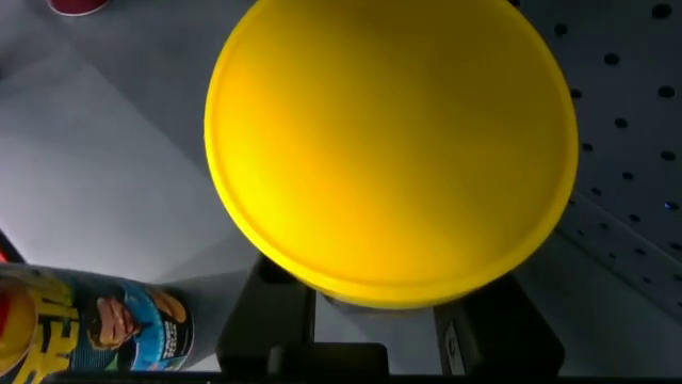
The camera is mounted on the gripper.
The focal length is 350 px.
What's the distance to the spot at (650, 348) from the camera position, in centimeters?
23.7

Measure how far the spot at (650, 348) and the spot at (628, 285) are from each other. Give it in centimeters.
4.1

What's the 3D distance the spot at (231, 280) to the spot at (101, 319), in centimeters?
10.7

How much farther from the camera is the spot at (99, 255) than the spot at (101, 319), in centimeters?
11.0

If I'm looking through this camera, how far away is the spot at (162, 190), in centimeters?
27.6

In this image, is the spot at (231, 280) over 40 centimeters away from the camera?
No

Checking: how far is the spot at (628, 285) from my camera right now, in centimeters?
25.1

